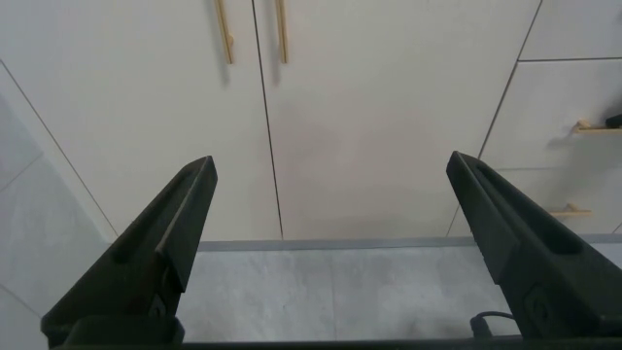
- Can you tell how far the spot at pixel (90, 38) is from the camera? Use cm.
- 45.4cm.
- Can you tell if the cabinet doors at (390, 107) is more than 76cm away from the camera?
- No.
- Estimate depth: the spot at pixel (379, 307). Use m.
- 0.746m.
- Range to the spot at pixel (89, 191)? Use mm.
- 645mm.
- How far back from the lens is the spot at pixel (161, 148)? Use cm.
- 57.9cm.
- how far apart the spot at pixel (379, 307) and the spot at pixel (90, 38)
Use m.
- 0.758m.
